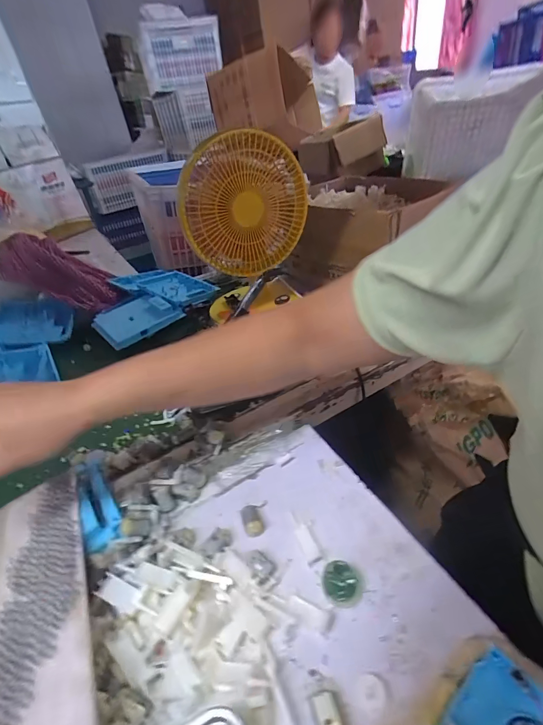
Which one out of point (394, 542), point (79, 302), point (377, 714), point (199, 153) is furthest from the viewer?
point (79, 302)

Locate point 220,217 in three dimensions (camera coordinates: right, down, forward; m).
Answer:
(-0.082, -0.232, 0.545)

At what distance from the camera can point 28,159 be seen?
1.330m

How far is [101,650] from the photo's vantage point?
275 mm

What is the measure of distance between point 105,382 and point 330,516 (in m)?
0.258

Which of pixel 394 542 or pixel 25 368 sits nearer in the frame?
pixel 394 542

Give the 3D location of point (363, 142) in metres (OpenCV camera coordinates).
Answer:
(0.351, -0.838, 1.298)

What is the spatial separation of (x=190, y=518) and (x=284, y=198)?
1.648 feet

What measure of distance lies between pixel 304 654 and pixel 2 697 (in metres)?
0.219

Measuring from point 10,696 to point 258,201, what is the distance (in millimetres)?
615

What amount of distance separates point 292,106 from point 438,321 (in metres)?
2.281

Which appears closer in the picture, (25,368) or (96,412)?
(96,412)

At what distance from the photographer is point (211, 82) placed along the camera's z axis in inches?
55.48

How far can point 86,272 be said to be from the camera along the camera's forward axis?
2.771 feet

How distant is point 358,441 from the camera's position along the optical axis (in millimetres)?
1017

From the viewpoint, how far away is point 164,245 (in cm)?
131.1

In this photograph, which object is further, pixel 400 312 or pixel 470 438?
pixel 470 438

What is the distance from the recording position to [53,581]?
0.293 m

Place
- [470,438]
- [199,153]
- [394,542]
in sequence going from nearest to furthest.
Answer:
1. [394,542]
2. [199,153]
3. [470,438]

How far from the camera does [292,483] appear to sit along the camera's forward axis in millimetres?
395

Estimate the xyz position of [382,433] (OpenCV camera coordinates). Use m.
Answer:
(0.329, 0.211, 1.007)

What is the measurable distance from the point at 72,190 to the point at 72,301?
1.063 m

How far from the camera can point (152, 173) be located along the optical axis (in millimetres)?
1976
